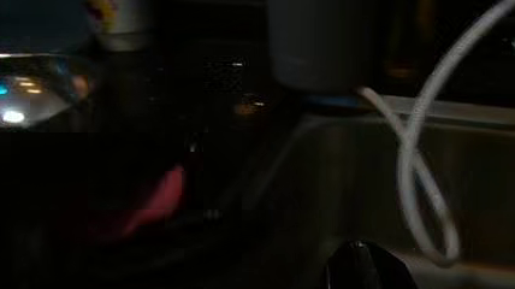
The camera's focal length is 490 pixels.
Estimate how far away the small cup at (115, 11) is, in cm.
56.8
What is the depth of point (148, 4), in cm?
59.7
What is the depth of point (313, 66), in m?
0.482
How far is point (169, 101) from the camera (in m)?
0.482
